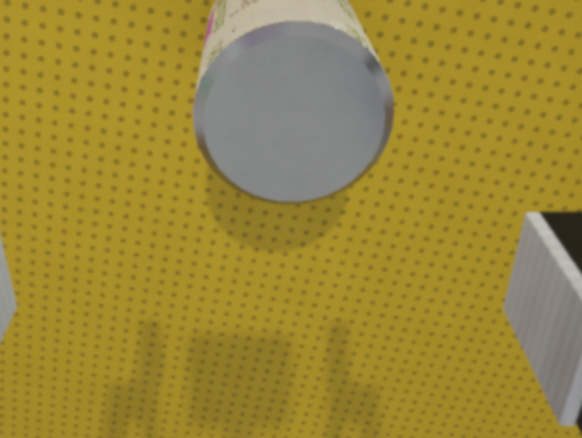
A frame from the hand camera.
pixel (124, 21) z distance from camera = 12.6 inches
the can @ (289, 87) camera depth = 9.0 inches
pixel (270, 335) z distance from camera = 17.4 inches
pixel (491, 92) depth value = 13.9 inches
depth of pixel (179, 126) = 13.9 inches
